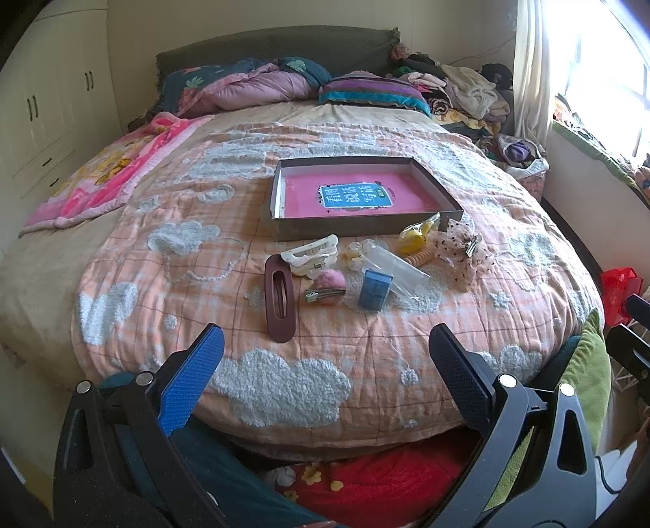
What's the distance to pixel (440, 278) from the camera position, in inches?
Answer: 12.5 inches
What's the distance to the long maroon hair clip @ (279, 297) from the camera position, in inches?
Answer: 11.0 inches
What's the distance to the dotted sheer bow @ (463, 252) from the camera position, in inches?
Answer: 11.8 inches
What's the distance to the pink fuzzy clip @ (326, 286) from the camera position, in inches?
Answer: 10.8 inches
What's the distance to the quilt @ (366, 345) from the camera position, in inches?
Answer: 10.0 inches
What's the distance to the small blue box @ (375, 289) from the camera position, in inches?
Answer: 10.6 inches
